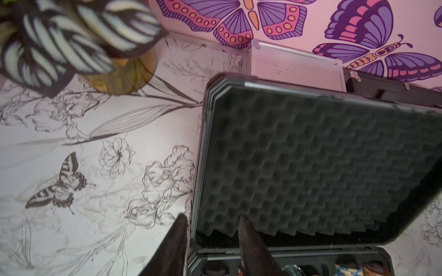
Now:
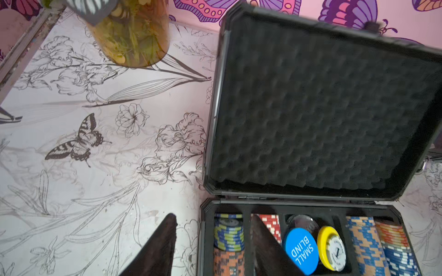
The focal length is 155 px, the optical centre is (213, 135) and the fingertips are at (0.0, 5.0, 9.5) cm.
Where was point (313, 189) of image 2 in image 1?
[305, 239]
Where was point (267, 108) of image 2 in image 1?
[258, 168]
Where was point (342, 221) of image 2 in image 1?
[330, 269]
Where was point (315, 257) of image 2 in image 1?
out of view
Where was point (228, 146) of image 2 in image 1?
[216, 203]
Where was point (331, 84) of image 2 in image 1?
[333, 143]
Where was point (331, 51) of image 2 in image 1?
[336, 113]
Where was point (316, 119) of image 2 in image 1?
[313, 175]
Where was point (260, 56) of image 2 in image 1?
[250, 121]
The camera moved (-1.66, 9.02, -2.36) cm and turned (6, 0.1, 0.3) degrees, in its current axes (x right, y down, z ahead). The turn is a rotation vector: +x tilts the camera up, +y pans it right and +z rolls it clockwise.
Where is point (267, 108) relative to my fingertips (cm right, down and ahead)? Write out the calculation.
In image 1: (258, 168)
Lens distortion: small
With the camera's turn undone = (258, 168) rotated by (-6, -0.1, -0.3) degrees = (259, 185)
Shift in y = 185 − 108 = 77 px
Pixels from centre = 185 − 135 = 50 px
Depth = (focal length × move down − pixels from centre × move ahead) ÷ shift = (155 × 9.02 − 50 × (-2.36)) ÷ 77 = (1398.1 − (-118)) ÷ 77 = 1516.1 ÷ 77 = 19.7 cm
Right of the camera ≈ 6.8 cm
Down from the camera ≈ -3.1 cm
From the fingertips = (right, down, depth) − fingertips = (6.8, -3.1, 19.7) − (0.0, 5.0, 9.5) = (6.8, -8.1, 10.2) cm
Would closing now pinch that exact spot? no
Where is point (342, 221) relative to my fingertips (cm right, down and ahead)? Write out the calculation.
In image 1: (330, 269)
Lens distortion: small
With the camera's turn undone = (330, 269) rotated by (-6, -0.1, -0.3) degrees = (343, 299)
Shift in y = 299 − 221 = 78 px
Pixels from centre = 299 − 135 = 164 px
Depth = (focal length × move down − pixels from centre × move ahead) ÷ shift = (155 × 9.02 − 164 × (-2.36)) ÷ 78 = (1398.1 − (-387.04)) ÷ 78 = 1785.14 ÷ 78 = 22.9 cm
Right of the camera ≈ 19.1 cm
Down from the camera ≈ 12.1 cm
From the fingertips = (right, down, depth) − fingertips = (19.1, 12.1, 22.9) − (0.0, 5.0, 9.5) = (19.1, 7.1, 13.4) cm
Would closing now pinch that exact spot? no
